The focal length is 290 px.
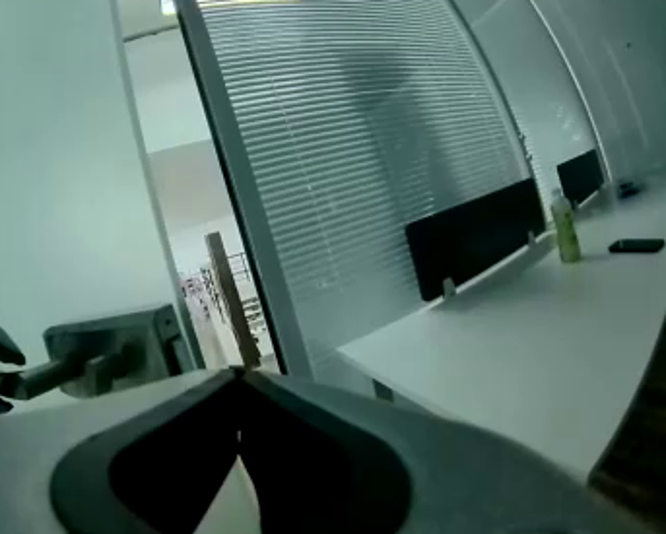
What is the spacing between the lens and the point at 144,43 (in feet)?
4.465

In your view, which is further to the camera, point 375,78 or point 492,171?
point 492,171

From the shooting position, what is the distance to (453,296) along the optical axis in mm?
869

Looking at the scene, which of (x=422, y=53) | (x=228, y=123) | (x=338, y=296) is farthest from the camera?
(x=422, y=53)

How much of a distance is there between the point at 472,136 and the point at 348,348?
2.865 ft

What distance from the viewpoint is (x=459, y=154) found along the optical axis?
98.5 centimetres

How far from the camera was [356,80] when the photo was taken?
78.2cm

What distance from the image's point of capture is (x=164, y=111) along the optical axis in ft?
4.843

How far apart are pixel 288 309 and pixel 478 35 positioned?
1440 mm

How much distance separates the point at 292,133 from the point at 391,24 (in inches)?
25.28

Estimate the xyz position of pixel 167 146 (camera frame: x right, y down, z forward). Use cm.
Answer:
(-98.8, -73.6, 149.5)

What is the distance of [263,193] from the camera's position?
0.651 m

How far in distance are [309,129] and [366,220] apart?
0.282m

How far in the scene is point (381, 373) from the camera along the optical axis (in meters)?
0.581

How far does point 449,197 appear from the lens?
3.123 feet

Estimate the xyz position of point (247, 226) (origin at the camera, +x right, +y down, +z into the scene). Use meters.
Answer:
(-0.186, -0.089, 0.626)

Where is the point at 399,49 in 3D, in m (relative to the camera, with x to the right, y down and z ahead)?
(0.271, -0.725, 0.873)

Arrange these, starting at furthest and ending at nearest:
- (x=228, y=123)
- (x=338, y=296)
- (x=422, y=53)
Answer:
(x=422, y=53) > (x=338, y=296) > (x=228, y=123)

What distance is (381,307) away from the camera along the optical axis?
816 mm

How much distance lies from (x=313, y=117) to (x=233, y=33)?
321 millimetres

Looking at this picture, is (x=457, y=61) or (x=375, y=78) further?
(x=457, y=61)

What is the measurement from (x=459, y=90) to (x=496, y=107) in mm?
245
